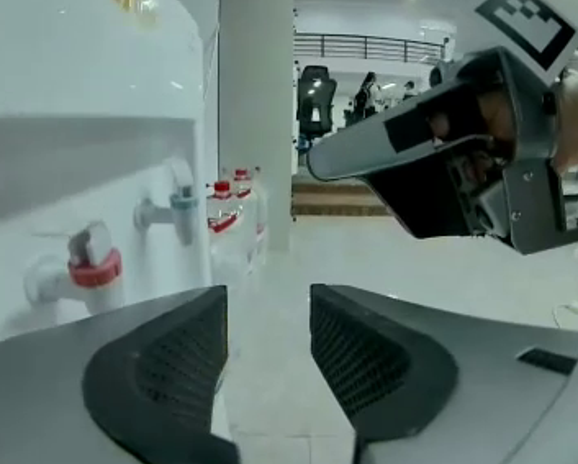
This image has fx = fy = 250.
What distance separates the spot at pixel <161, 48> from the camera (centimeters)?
13.0 centimeters

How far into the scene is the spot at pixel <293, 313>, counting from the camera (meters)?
1.130 meters

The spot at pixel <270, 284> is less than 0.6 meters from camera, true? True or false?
false

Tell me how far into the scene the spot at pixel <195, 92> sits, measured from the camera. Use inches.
8.3 inches

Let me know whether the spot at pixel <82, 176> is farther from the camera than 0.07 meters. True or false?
true

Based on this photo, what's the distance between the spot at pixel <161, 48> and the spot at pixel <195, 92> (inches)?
3.2 inches

